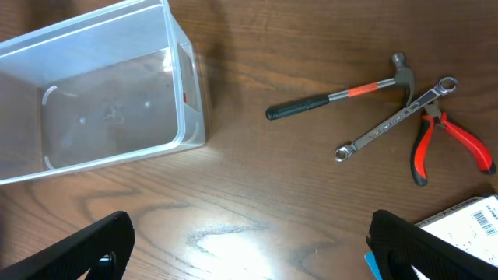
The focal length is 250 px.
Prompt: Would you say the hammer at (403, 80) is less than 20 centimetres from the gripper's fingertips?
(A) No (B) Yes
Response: A

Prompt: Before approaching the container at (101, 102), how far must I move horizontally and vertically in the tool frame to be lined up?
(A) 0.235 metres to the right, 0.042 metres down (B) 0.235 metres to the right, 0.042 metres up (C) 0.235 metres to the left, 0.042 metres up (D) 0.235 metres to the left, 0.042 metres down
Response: D

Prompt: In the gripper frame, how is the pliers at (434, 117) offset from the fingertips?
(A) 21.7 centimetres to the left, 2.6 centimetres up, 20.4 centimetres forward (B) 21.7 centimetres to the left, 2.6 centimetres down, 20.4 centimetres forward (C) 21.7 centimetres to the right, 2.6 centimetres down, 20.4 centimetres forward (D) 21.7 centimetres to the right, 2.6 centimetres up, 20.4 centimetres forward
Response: C

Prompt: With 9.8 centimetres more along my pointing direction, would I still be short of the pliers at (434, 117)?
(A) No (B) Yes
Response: B

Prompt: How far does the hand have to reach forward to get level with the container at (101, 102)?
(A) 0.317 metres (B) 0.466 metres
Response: A

